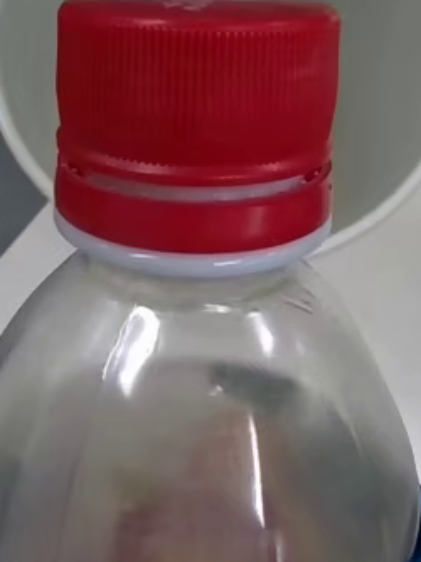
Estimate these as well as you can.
From where the picture was taken, point (381, 103) is about 349mm away.
The camera is separated from point (399, 345) by 494mm.
A string stretched from point (352, 22) to point (381, 103) would measure 52mm.
Between point (401, 21) and point (391, 192), the one lying at greater depth is point (401, 21).
The camera's distance to point (406, 59) comes out to 320mm.
Checking point (352, 22) against point (42, 147), the one with less depth is point (42, 147).
Point (391, 192) lies at a distance from point (401, 21) of about 104mm.
